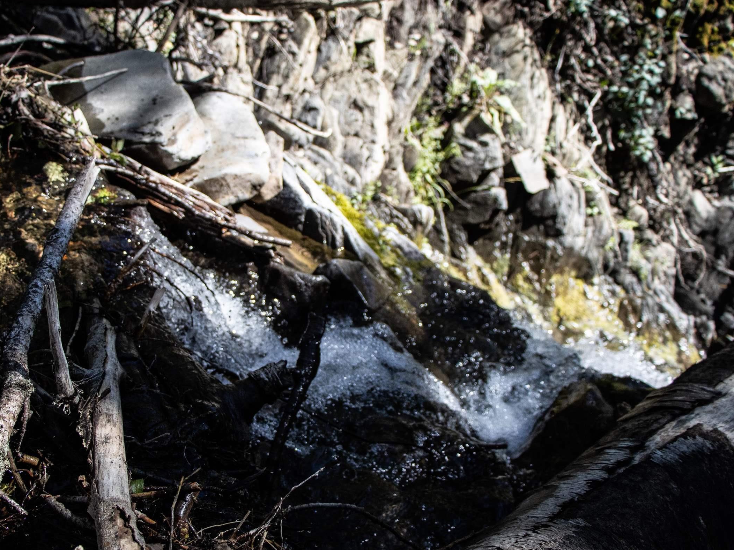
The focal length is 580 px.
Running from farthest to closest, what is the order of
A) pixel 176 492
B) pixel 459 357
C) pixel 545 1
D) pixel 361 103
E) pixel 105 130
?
pixel 545 1 > pixel 361 103 > pixel 459 357 > pixel 105 130 > pixel 176 492

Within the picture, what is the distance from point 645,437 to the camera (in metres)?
2.17

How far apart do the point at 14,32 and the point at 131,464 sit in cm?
341

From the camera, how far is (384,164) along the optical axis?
20.2 ft

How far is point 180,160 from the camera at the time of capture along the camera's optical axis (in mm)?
3435

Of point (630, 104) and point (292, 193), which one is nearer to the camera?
point (292, 193)

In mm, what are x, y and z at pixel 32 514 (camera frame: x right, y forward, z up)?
(-879, 1458, -632)

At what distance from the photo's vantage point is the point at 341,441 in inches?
104

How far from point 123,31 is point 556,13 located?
5.21 m

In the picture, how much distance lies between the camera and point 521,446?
128 inches

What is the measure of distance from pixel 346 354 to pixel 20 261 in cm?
173

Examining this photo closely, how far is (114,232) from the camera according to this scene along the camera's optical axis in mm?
2963

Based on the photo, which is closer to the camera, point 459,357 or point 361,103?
point 459,357

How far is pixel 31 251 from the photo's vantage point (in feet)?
8.40

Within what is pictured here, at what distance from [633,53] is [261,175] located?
19.0 feet

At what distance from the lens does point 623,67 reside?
750 centimetres

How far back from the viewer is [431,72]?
6606mm

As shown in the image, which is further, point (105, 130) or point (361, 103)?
point (361, 103)

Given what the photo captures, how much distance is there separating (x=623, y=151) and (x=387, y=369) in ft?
19.3

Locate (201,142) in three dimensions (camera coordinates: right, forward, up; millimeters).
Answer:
(-1048, 3574, 842)

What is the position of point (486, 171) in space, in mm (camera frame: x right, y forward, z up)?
(1258, 6429, 1126)

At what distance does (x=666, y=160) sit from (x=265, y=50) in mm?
5598

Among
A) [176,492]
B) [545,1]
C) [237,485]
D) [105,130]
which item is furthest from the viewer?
[545,1]
